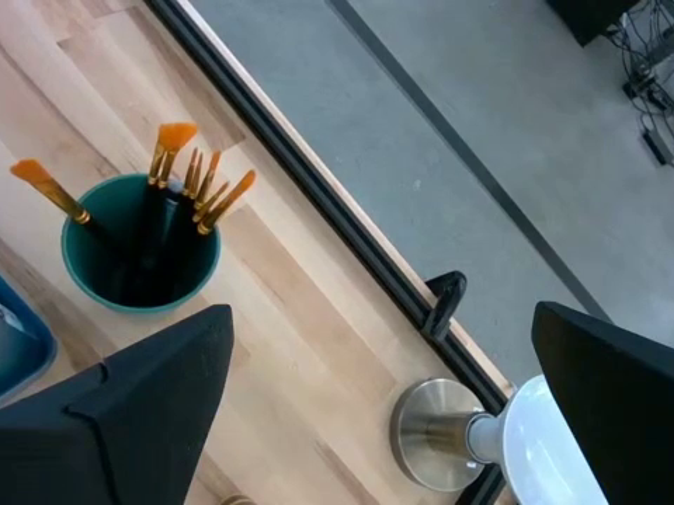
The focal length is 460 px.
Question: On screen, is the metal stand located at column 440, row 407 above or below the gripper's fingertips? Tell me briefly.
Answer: The metal stand located at column 440, row 407 appears below the gripper's fingertips in the picture.

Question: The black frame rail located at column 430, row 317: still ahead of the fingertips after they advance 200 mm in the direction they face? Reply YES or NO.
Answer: YES

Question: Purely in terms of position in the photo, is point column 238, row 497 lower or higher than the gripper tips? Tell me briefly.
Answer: In the photo, point column 238, row 497 appears lower than the gripper tips.

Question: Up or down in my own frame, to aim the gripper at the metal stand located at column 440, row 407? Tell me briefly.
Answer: Move the gripper down.

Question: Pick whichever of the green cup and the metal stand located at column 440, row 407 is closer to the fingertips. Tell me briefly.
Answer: The green cup is the nearer one.

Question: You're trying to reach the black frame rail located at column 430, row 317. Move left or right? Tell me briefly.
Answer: Right, no doubt.

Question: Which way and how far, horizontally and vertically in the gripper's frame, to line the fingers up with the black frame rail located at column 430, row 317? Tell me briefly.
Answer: You'd move 66 mm to the right and 169 mm down.

